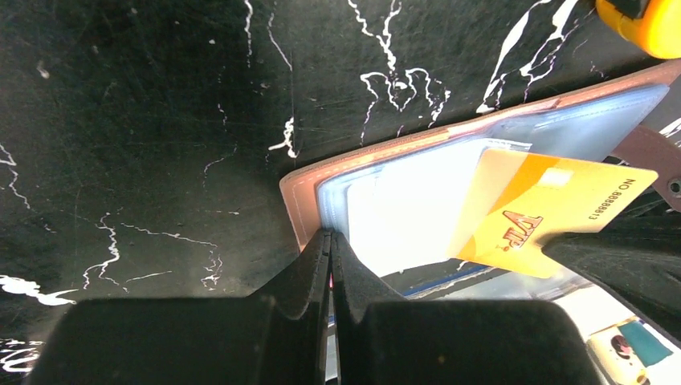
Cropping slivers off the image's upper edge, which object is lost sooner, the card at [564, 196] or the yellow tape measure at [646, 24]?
The yellow tape measure.

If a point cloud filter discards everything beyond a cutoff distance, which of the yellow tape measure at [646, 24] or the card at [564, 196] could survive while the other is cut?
The yellow tape measure.

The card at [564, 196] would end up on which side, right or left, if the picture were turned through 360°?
Right.

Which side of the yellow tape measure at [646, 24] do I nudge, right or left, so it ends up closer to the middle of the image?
Right.

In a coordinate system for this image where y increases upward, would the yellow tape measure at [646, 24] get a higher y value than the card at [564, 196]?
Yes.

